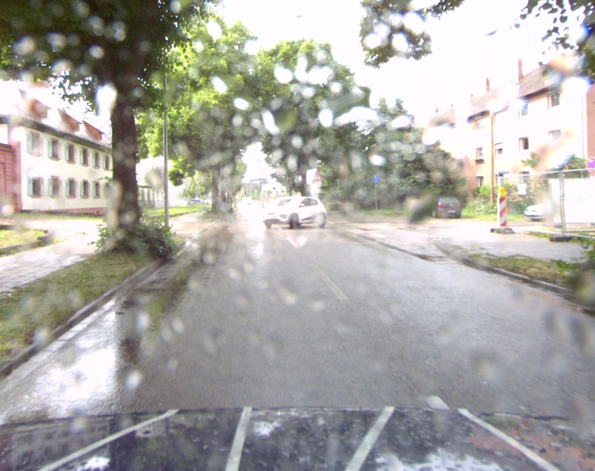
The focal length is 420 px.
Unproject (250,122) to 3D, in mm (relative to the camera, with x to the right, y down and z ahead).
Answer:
(-3887, -9048, 32791)

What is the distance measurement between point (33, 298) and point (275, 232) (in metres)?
11.9

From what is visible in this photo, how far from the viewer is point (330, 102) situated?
39427 mm

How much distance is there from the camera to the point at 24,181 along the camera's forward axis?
2623cm

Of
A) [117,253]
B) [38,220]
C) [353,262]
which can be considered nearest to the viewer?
[117,253]

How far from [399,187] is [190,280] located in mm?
28953

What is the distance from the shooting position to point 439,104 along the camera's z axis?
195 ft

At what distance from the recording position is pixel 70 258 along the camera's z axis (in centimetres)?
1047

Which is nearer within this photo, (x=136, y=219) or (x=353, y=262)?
(x=136, y=219)

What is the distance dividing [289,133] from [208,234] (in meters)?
27.0

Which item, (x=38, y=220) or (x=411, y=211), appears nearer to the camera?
(x=38, y=220)

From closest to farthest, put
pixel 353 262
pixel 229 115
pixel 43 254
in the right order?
1. pixel 353 262
2. pixel 43 254
3. pixel 229 115

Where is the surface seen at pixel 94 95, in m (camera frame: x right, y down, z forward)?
(-4.83, -3.30, 9.23)

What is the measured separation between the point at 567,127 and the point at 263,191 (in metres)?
49.5

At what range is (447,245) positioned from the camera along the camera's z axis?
43.3ft

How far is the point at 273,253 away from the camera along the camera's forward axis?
11.7 m

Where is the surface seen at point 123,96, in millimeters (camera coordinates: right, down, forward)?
(-4064, -3213, 9090)

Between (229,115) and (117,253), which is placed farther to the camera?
(229,115)

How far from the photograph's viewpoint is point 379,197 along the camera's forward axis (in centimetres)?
3593

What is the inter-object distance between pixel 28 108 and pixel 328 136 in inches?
978

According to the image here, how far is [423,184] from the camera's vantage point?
3330cm

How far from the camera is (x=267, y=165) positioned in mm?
55897

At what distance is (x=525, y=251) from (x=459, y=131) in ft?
123
